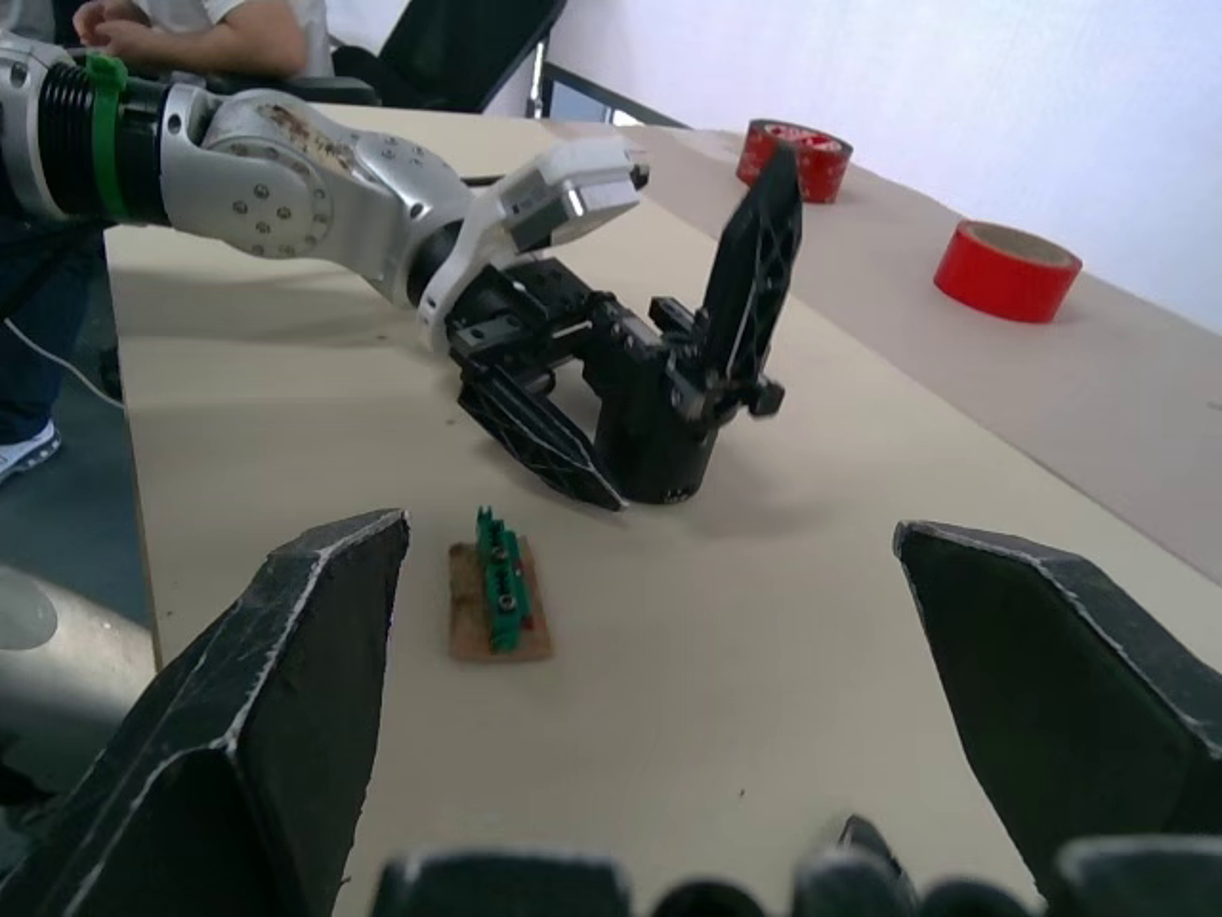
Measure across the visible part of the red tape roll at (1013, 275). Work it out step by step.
True size ≈ 9.2 cm
Edges: (948, 247), (1064, 297)
Apparent size = √((1064 - 948)² + (297 - 247)²) = 126 px
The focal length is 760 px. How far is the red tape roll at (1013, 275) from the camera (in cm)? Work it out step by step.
Depth = focal length · true size / apparent size = 760 · 9.2 / 126 = 55.5 cm
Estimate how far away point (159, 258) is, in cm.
38.1
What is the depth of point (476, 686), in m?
0.207
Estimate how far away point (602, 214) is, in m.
0.273
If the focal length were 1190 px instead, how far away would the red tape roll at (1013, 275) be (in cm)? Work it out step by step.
Depth = focal length · true size / apparent size = 1190 · 9.2 / 126 = 86.9 cm
